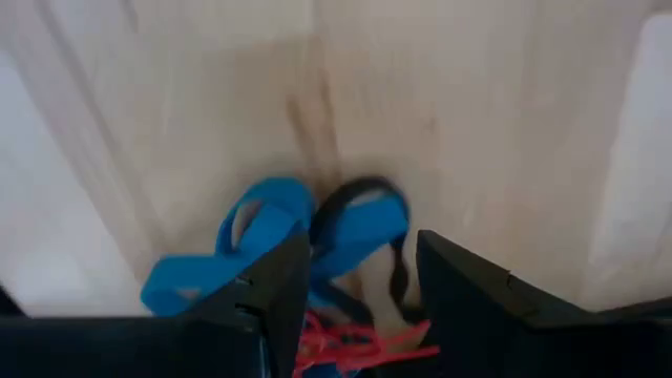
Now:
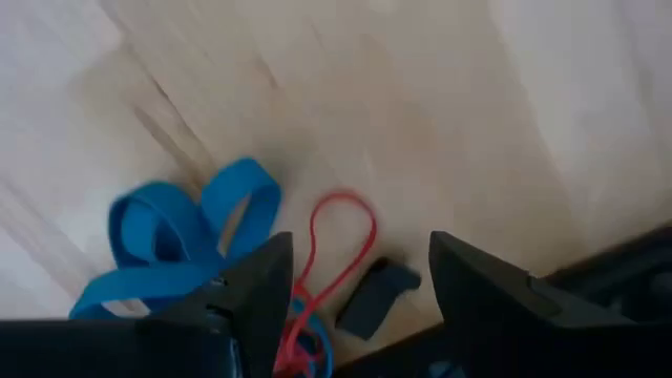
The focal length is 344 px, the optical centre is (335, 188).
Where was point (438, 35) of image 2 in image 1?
[575, 131]
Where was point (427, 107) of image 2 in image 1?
[537, 182]
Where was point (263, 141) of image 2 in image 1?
[396, 167]
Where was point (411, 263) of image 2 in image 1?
hidden
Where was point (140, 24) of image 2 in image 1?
[337, 23]
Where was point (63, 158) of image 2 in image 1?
[182, 120]
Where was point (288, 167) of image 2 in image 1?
[406, 195]
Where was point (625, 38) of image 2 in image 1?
out of view
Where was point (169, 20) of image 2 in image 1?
[369, 31]
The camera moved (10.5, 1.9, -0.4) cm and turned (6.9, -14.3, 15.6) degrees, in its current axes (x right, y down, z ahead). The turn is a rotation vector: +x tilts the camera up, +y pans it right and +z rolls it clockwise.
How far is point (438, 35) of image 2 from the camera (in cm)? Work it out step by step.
In image 1: (575, 131)
Lens distortion: small
With the camera's turn undone = (575, 131) rotated by (-6.9, 14.3, -15.6) degrees = (696, 76)
Disparity in x = 696 - 438 = 258 px
Pixels from centre = 696 - 335 = 361 px
Depth = (focal length × move right - pixels from centre × move ahead) / disparity = (344 × 10.5 - 361 × (-0.4)) / 258 = (3612 - (-144.4)) / 258 = 3756.4 / 258 = 14.6 cm
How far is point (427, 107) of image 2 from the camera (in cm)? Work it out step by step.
In image 1: (537, 182)
Lens distortion: small
With the camera's turn undone = (537, 182) rotated by (-6.9, 14.3, -15.6) degrees = (667, 148)
Disparity in x = 667 - 427 = 240 px
Pixels from centre = 667 - 335 = 332 px
Depth = (focal length × move right - pixels from centre × move ahead) / disparity = (344 × 10.5 - 332 × (-0.4)) / 240 = (3612 - (-132.8)) / 240 = 3744.8 / 240 = 15.6 cm
